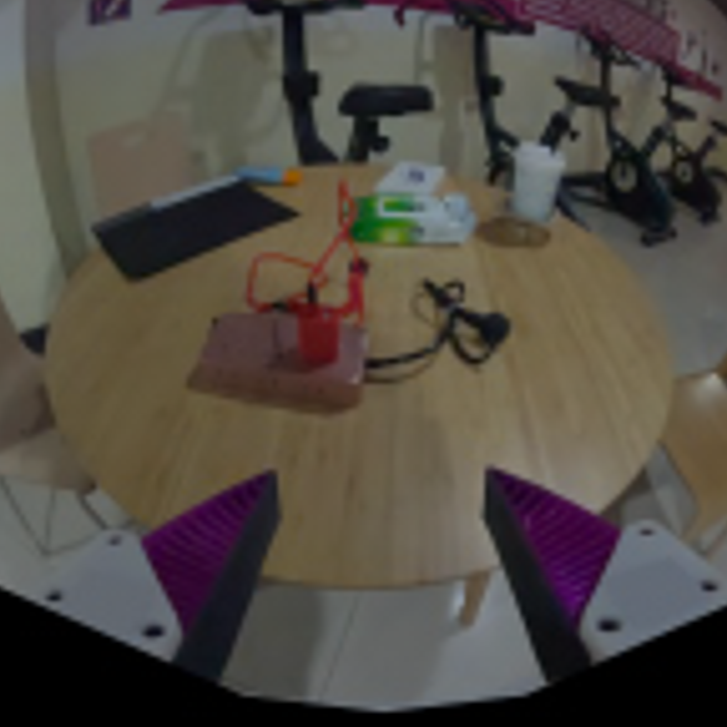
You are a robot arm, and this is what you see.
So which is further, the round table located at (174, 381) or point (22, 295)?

The farther one is point (22, 295).

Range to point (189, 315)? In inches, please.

Looks like 20 inches.

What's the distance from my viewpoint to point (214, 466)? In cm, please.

It's roughly 35 centimetres from the lens.

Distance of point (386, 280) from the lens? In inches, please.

About 23 inches.

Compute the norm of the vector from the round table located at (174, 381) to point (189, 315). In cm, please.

Looks like 11 centimetres.

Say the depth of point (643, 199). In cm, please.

It's about 258 centimetres away.

